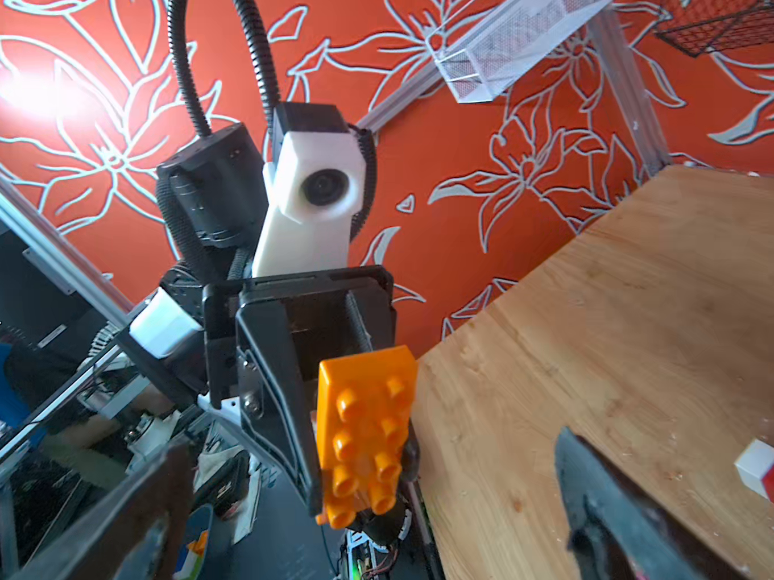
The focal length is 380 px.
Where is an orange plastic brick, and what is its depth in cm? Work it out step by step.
Position in the image: (369, 382)
Endpoints: (316, 435), (406, 439)
Size in pixels = sqrt((406 - 316)^2 + (439 - 435)^2) = 90 px
Physical size ≈ 3.2 cm
Distance = focal length * physical size / size in pixels = 380 * 3.2 / 90 = 13.5 cm
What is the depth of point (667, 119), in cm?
75.8
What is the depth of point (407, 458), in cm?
15.0
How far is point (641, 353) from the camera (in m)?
0.521
